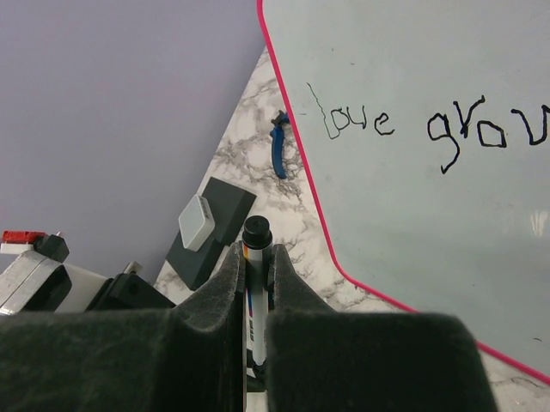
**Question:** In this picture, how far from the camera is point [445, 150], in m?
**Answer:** Approximately 0.19 metres.

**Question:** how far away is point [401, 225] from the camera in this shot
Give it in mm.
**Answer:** Approximately 246 millimetres.

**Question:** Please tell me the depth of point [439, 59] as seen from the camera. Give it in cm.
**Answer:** Approximately 16 centimetres.

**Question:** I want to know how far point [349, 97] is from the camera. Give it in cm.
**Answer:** Approximately 23 centimetres.

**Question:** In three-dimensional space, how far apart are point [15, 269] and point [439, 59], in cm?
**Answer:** Approximately 26 centimetres.

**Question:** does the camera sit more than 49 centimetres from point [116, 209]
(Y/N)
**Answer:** Y.

